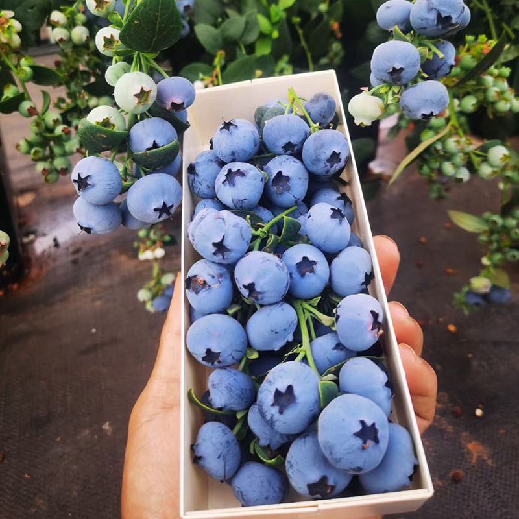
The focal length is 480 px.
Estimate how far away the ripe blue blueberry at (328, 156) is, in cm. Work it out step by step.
Edge pixels: (326, 129), (326, 178)
True span ~ 2.1 cm
Apparent span = 178 - 129 = 49 px
Depth = focal length * true span / apparent span = 480 * 2.1 / 49 = 20.6 cm
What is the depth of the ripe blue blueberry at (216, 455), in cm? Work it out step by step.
Edge pixels: (217, 422), (217, 480)
True span ~ 2.1 cm
Apparent span = 480 - 422 = 58 px
Depth = focal length * true span / apparent span = 480 * 2.1 / 58 = 17.4 cm
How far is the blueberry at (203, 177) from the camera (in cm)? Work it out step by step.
Edge pixels: (205, 150), (205, 199)
True span ~ 2.2 cm
Apparent span = 199 - 150 = 49 px
Depth = focal length * true span / apparent span = 480 * 2.2 / 49 = 21.6 cm
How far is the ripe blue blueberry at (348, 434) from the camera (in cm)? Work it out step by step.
Edge pixels: (352, 394), (353, 474)
True span ~ 2.4 cm
Apparent span = sqrt((353 - 352)**2 + (474 - 394)**2) = 80 px
Depth = focal length * true span / apparent span = 480 * 2.4 / 80 = 14.4 cm
